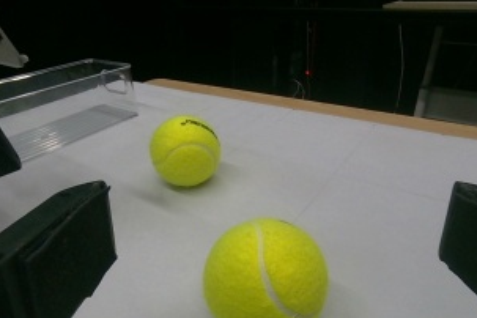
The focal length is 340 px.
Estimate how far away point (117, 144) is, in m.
0.424
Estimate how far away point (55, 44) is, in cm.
96.3
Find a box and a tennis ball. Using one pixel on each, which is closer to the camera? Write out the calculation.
Box: pixel (57, 103), depth ≈ 40.1 cm
Tennis ball: pixel (266, 268), depth ≈ 15.6 cm
Compare the depths: 15.6 < 40.1
Closer to the camera: tennis ball
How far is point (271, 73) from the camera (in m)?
1.468
